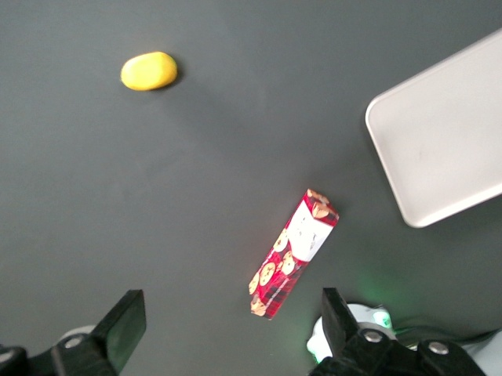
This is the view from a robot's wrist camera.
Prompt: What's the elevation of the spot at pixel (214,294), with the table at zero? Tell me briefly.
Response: Its height is 0.0cm.

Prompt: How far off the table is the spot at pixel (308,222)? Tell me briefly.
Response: It's 7.5cm up.

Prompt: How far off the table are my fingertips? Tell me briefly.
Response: The drop is 38.6cm.

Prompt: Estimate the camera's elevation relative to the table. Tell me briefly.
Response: The camera is at 51.9cm.

